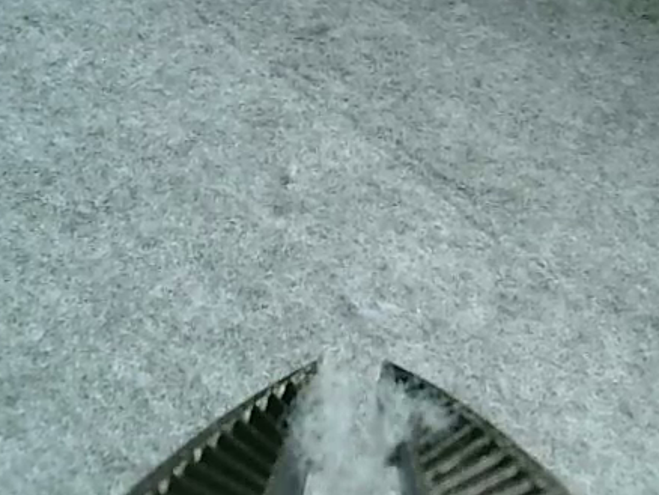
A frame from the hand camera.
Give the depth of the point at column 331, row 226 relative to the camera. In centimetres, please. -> 22.2
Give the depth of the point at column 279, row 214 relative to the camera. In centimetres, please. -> 22.4
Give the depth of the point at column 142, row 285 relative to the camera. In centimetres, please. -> 20.7
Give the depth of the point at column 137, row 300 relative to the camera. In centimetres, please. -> 20.4
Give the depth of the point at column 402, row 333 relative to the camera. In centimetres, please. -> 20.2
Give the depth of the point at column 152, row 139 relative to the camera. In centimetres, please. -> 23.8
